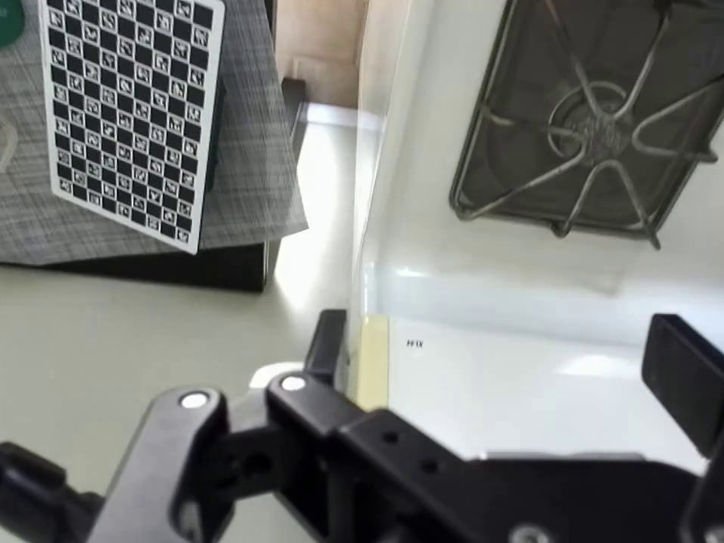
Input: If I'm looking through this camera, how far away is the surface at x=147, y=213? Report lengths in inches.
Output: 27.3 inches
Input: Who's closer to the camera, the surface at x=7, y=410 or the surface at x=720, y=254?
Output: the surface at x=720, y=254
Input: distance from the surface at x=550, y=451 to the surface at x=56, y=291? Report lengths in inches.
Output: 28.7 inches
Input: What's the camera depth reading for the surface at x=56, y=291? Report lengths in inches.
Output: 32.5 inches
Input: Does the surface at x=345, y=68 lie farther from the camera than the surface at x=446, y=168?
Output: yep
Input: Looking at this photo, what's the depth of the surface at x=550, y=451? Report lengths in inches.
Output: 15.6 inches
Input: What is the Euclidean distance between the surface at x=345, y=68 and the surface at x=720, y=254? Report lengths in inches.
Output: 47.1 inches
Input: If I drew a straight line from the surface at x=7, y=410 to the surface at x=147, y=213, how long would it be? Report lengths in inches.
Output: 11.7 inches
